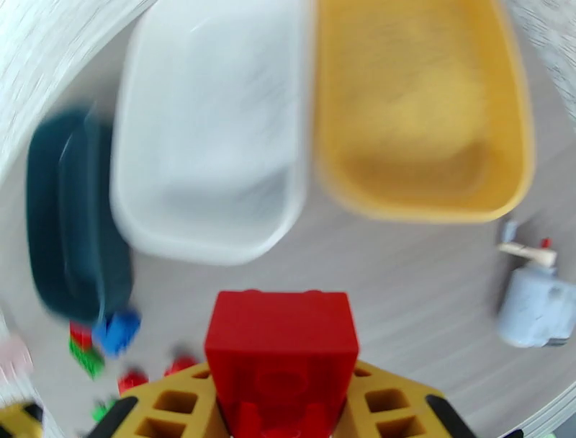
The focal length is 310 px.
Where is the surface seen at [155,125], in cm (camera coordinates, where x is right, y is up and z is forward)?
(-12.5, 9.4, 26.3)

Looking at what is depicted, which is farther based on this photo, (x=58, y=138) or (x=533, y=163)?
(x=58, y=138)

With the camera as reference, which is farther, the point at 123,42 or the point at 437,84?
the point at 123,42

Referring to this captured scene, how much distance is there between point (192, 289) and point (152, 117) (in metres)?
0.173

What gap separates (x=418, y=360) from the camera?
0.243 meters

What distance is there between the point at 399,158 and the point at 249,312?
211 millimetres

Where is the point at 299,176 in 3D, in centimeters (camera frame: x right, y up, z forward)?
(1.0, 2.9, 19.1)

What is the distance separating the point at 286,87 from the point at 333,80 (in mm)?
44

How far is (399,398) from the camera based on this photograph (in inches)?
2.54

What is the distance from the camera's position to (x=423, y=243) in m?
0.236

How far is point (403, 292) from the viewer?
0.798ft

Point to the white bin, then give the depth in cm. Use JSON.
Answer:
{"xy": [208, 130], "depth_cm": 27.1}

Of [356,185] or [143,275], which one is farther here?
[143,275]

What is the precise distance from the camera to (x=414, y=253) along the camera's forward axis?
0.783 feet

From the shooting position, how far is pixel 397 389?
0.217ft

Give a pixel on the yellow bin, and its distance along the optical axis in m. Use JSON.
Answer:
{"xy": [425, 108], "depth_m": 0.225}

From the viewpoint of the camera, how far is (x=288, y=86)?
0.824ft

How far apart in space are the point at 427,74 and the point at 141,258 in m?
0.340

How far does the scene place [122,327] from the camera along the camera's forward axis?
28.2cm
